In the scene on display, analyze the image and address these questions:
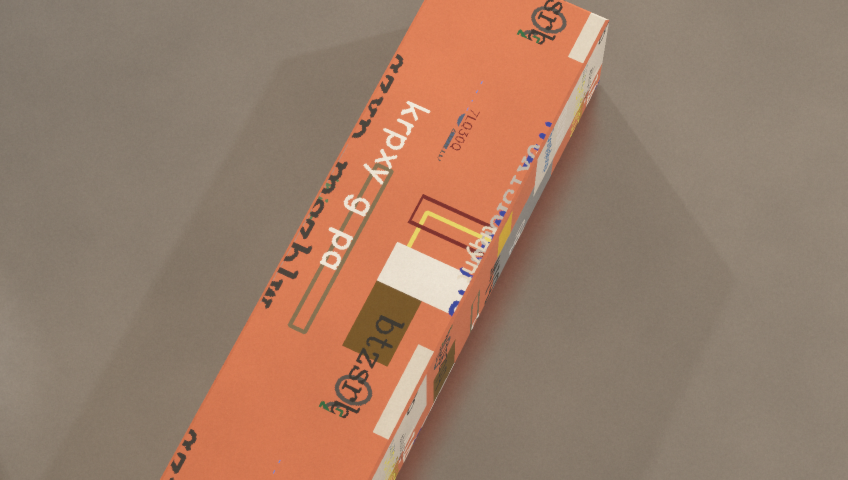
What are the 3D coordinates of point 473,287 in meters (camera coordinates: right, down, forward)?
(0.013, 0.012, 0.595)

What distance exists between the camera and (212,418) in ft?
1.895

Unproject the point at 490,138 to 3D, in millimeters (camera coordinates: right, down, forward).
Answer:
(17, -26, 606)

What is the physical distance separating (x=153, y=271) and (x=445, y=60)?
9.9 centimetres

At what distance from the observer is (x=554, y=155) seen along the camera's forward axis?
2.076ft

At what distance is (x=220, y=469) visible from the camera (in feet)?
1.879

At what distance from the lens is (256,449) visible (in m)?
0.575

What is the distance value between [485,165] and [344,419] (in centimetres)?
7.7

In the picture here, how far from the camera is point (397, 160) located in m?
0.604

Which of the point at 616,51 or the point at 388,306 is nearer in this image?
the point at 388,306

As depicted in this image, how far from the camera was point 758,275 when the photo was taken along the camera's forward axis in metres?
0.634

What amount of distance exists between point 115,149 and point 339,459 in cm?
12.6

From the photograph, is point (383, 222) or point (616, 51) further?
point (616, 51)

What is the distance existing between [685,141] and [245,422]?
155 millimetres

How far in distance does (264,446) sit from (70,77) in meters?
0.140

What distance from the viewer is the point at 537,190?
63.1 cm

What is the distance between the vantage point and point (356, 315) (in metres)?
0.588

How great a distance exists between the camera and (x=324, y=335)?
58.6 cm

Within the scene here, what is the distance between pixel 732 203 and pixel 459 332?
0.296ft

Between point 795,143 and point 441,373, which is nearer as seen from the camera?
point 441,373

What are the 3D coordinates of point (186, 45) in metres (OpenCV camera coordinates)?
(-0.067, -0.055, 0.659)
